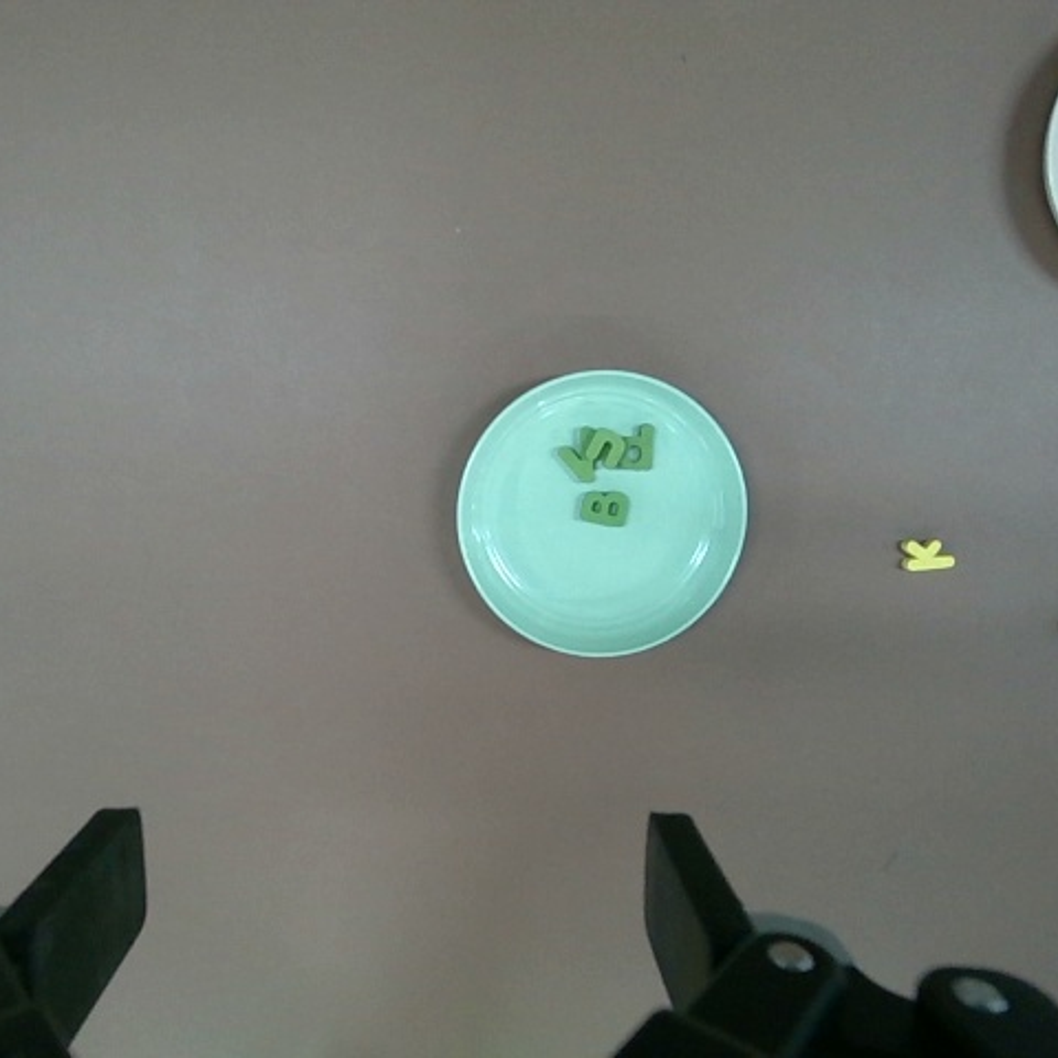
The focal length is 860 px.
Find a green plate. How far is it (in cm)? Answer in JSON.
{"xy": [589, 589], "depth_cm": 61.9}
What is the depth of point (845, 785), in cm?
64.2
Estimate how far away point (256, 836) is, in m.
0.663
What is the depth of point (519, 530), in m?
0.615
